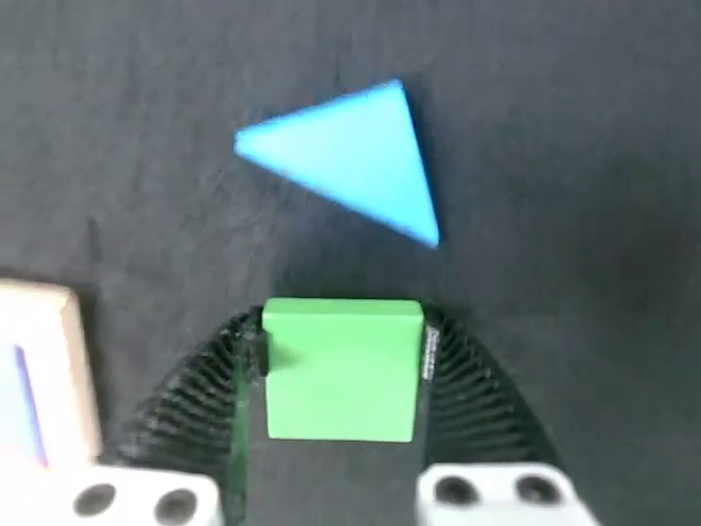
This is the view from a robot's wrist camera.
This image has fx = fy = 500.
The blue triangle at (345, 159) — depth?
a) 2 cm
b) 22 cm
c) 5 cm
d) 10 cm
=> d)
Pixel (313, 144) — depth?
a) 10 cm
b) 1 cm
c) 3 cm
d) 5 cm
=> a)
The green square at (342, 378) — depth?
a) 8 cm
b) 12 cm
=> b)
Pixel (111, 220) — depth?
a) 23 cm
b) 83 cm
c) 12 cm
d) 43 cm
=> c)
Pixel (500, 30) — depth?
a) 25 cm
b) 16 cm
c) 10 cm
=> c)
Pixel (423, 58) — depth?
a) 10 cm
b) 96 cm
c) 45 cm
d) 21 cm
=> a)
